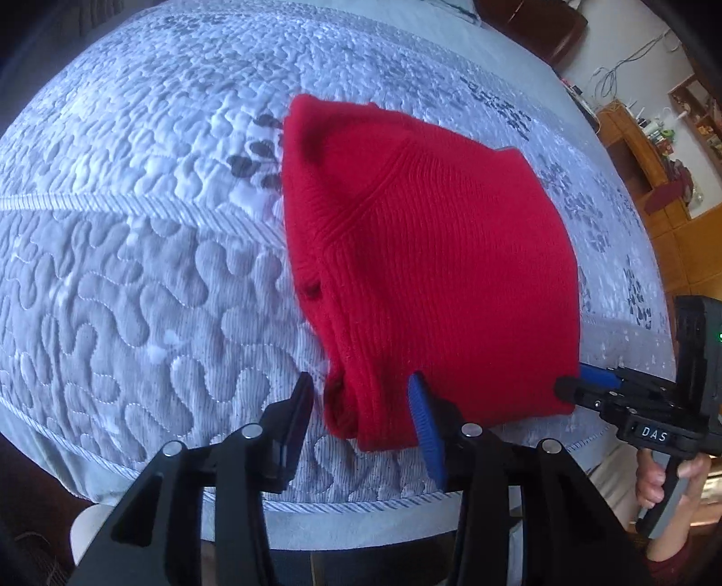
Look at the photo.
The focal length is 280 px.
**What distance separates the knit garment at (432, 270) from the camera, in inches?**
Around 5.9in.

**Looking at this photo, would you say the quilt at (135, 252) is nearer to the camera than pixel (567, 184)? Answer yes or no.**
Yes.

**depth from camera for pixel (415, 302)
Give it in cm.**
Around 14.2cm.

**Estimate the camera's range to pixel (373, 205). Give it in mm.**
Around 144mm.

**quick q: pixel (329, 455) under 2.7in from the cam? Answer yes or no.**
No.

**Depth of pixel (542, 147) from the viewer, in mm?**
Around 392mm.

